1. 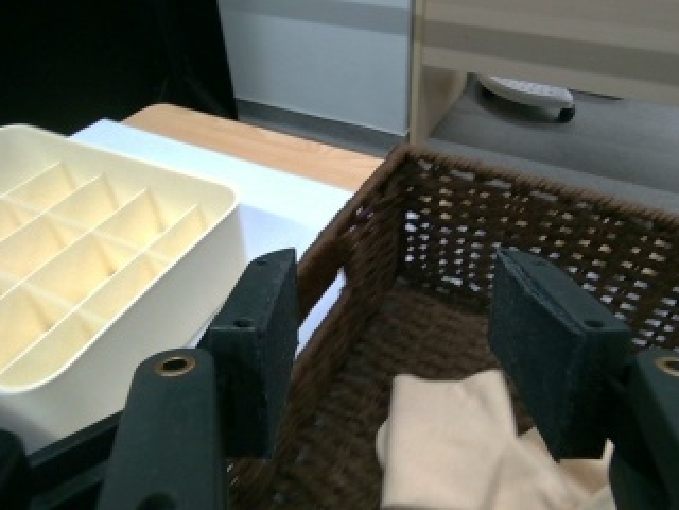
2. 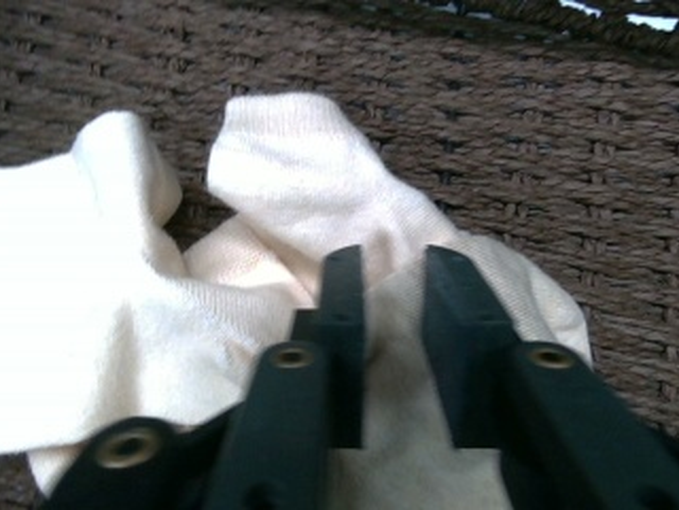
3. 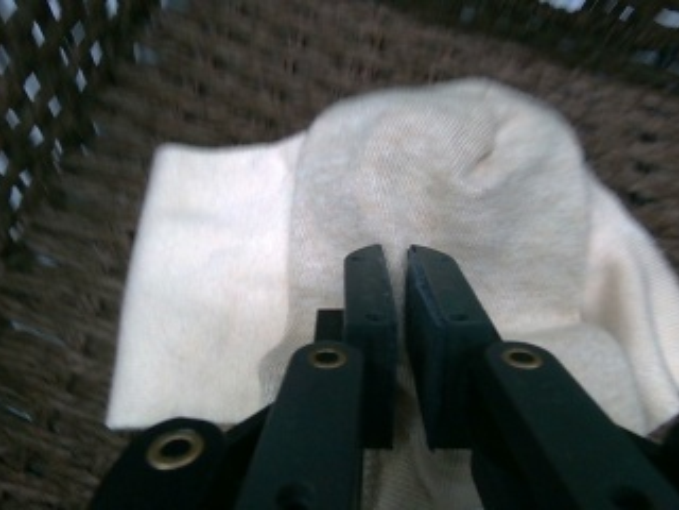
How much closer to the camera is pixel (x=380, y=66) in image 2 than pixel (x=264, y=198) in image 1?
0.316 m
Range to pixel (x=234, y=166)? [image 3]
0.140 m
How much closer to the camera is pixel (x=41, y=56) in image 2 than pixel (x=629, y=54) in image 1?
0.958 m
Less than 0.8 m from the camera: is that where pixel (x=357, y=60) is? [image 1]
no
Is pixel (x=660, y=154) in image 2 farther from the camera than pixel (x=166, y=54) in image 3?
no
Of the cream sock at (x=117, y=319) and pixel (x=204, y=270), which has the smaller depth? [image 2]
the cream sock at (x=117, y=319)
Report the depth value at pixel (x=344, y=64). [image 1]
1.510 m
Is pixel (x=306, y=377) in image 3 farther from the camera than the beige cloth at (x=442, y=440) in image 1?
no
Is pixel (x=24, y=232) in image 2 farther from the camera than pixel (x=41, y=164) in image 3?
no
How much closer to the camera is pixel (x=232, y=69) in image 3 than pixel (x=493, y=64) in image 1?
1.140 m
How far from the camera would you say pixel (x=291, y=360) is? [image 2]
0.070 m
